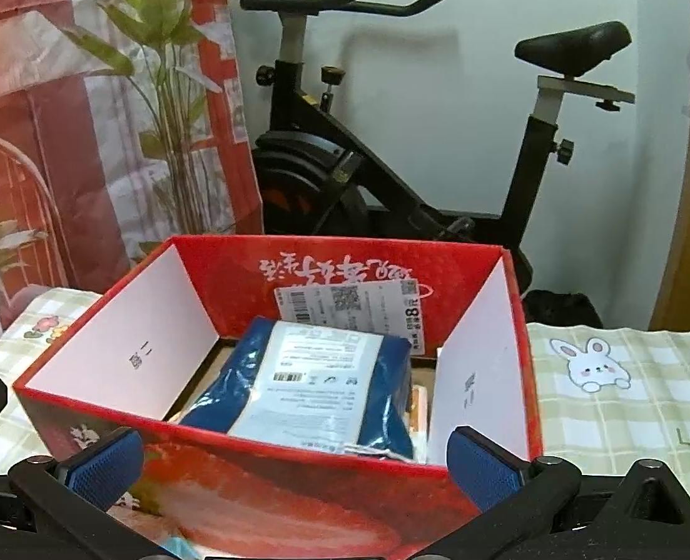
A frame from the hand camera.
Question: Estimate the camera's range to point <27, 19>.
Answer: About 19.4 inches.

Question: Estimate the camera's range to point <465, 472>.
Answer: About 4.5 inches.

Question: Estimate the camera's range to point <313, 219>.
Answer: About 45.1 inches.

